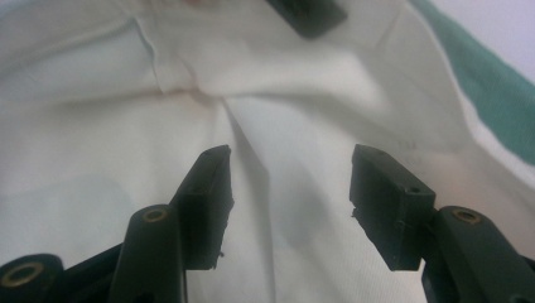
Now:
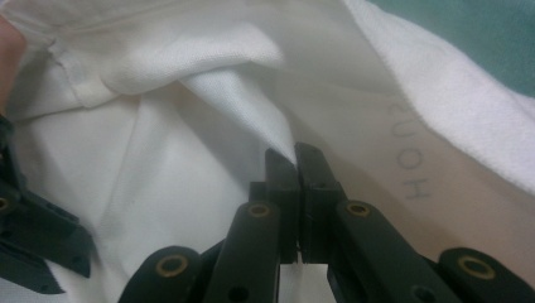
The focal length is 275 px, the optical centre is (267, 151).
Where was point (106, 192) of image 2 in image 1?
hidden
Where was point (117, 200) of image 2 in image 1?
hidden
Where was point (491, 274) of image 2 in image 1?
on the gripper
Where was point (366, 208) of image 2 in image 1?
on the gripper
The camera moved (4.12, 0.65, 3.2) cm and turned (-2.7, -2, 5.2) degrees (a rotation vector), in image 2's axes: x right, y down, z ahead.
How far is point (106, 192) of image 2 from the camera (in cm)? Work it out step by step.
Same point in image 1: hidden, so can't triangulate
Estimated depth ≈ 14.3 cm
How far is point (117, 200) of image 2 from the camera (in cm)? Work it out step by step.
Same point in image 1: hidden, so can't triangulate
Estimated depth ≈ 13.3 cm
